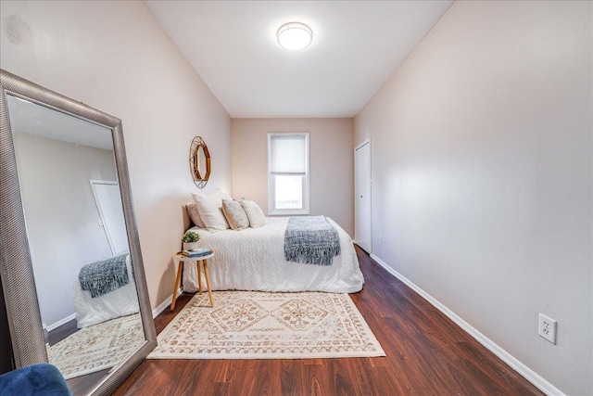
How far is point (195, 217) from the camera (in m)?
2.742
